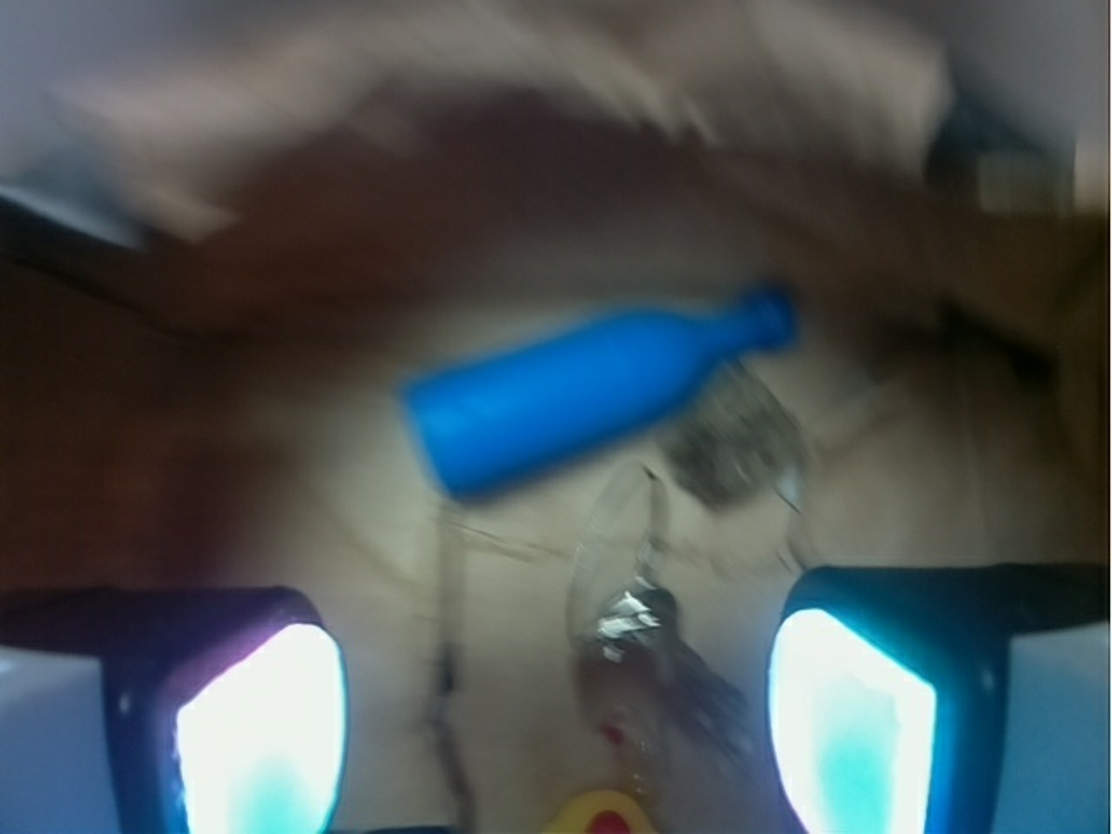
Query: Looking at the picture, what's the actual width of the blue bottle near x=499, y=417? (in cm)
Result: The blue bottle near x=499, y=417 is approximately 3.0 centimetres in width.
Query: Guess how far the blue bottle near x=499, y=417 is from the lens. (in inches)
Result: Looking through the camera, the blue bottle near x=499, y=417 is about 5.6 inches away.
